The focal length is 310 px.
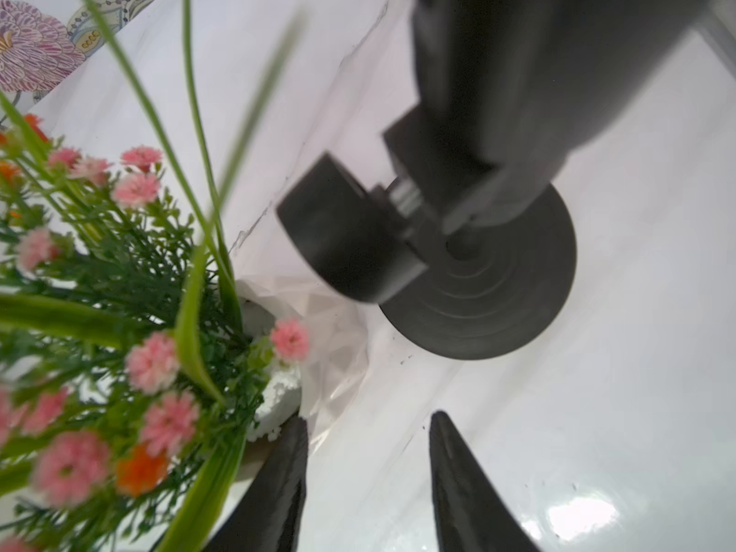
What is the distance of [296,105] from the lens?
0.213m

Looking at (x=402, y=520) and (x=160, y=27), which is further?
(x=160, y=27)

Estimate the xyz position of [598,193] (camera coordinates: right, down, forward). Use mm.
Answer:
(127, -42, 170)

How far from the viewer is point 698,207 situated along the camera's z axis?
0.160 metres

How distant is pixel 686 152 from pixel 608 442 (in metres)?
0.147

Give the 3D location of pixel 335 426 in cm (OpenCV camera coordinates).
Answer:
(-2.1, 8.8, 19.7)

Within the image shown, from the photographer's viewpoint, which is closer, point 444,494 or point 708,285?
point 444,494

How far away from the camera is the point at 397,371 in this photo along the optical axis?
0.191 meters

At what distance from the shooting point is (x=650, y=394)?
6.37 inches

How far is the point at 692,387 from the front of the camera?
158mm

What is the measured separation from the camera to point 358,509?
192 millimetres

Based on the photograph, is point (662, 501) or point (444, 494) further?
point (662, 501)

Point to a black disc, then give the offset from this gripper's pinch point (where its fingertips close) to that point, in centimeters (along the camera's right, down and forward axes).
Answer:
[480, 296], offset (6.0, -3.8, 6.7)

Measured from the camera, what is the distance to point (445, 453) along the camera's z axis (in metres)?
0.080

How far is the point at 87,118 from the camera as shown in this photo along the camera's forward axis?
0.256 m

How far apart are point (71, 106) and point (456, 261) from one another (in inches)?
13.65

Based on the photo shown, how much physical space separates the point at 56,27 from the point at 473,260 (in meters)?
0.372
